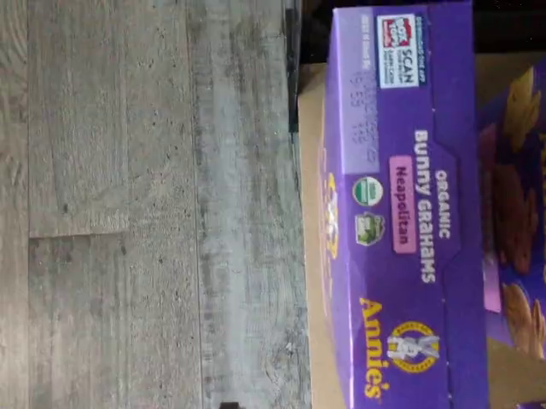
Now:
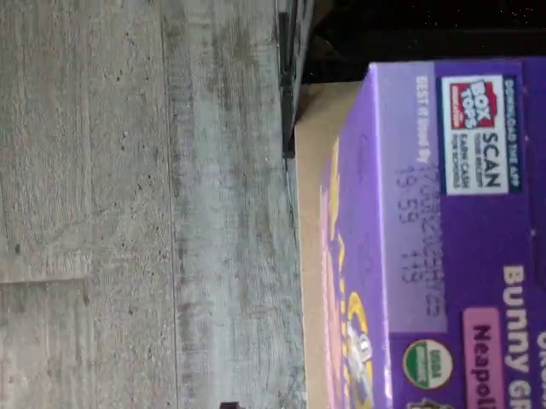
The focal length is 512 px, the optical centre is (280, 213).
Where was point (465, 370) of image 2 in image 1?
[390, 193]
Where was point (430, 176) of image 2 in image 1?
[370, 77]
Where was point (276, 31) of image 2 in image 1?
[283, 25]
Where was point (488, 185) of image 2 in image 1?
[406, 81]
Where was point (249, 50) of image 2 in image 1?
[260, 42]
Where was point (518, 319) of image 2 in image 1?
[423, 162]
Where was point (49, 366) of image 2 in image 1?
[92, 306]
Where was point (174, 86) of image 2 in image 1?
[197, 72]
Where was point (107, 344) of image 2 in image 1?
[140, 288]
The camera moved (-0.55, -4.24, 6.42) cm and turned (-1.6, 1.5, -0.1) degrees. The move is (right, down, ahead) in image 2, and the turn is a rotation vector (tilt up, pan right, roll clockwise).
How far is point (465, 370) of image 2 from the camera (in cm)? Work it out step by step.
In image 1: (390, 193)
Lens distortion: small
Without the rotation = (390, 193) rotated by (1.6, -1.5, 0.1) degrees = (376, 179)
Shift in y = 179 - 370 = -191 px
Pixels from centre = 179 - 213 = -34 px
Depth = (focal length * move down - pixels from centre * move ahead) / shift = (512 * (-4.24) - (-34) * 6.42) / (-191) = (-2170.88 - (-218.28)) / (-191) = -1952.6 / (-191) = 10.2 cm
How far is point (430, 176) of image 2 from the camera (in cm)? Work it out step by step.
In image 1: (370, 77)
Lens distortion: small
Without the rotation = (370, 77) rotated by (1.6, -1.5, 0.1) degrees = (357, 62)
Shift in y = 62 - 176 = -114 px
Pixels from centre = 62 - 213 = -151 px
Depth = (focal length * move down - pixels from centre * move ahead) / shift = (512 * (-4.24) - (-151) * 6.42) / (-114) = (-2170.88 - (-969.42)) / (-114) = -1201.46 / (-114) = 10.5 cm
